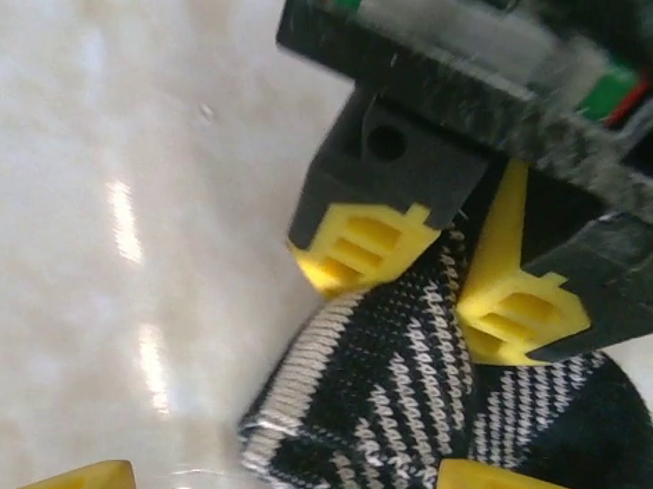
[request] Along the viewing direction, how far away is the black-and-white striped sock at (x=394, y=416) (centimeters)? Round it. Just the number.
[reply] 11
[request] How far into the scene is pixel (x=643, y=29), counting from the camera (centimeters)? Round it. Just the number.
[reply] 7
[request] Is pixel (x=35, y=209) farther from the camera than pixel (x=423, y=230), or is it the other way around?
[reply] pixel (x=35, y=209)
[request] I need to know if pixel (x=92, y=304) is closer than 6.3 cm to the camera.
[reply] no
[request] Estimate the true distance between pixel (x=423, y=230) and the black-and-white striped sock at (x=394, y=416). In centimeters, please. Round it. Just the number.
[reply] 4
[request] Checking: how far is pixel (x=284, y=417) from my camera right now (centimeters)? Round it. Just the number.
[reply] 11
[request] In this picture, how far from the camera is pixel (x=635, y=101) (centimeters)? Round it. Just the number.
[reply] 7
